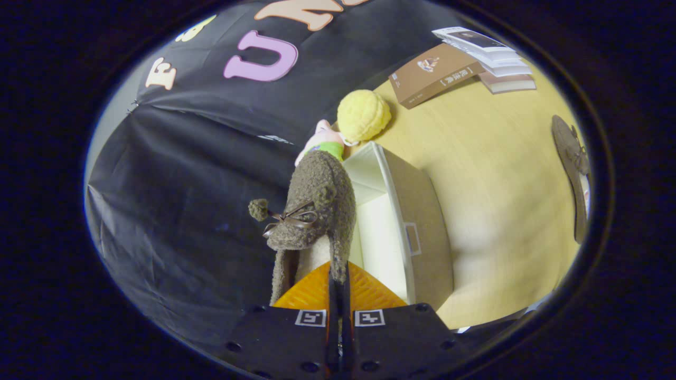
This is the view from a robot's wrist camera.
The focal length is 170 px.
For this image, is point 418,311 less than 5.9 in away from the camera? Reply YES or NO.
YES
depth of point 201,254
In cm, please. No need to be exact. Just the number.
46
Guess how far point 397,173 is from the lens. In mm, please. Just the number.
204
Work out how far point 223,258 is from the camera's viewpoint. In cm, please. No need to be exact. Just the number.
52
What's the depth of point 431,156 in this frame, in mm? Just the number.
323
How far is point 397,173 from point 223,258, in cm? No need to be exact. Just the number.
70
